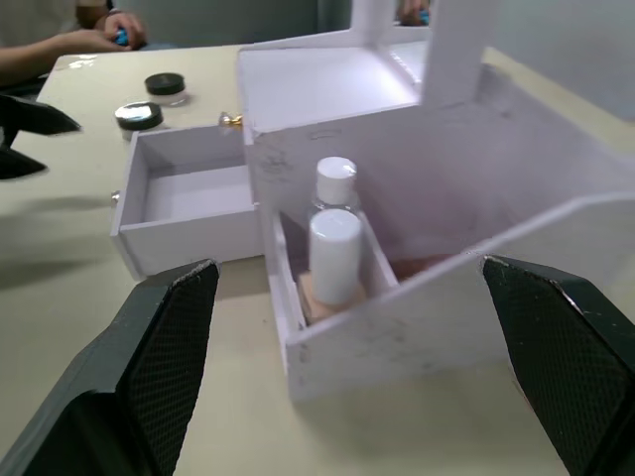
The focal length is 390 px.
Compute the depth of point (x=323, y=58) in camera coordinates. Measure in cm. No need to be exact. 34 cm
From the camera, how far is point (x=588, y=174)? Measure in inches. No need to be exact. 8 in
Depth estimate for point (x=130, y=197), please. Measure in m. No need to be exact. 0.31 m
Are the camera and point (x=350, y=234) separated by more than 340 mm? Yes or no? No
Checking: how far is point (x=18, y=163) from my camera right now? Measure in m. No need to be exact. 0.29 m
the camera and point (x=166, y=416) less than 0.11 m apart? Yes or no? Yes
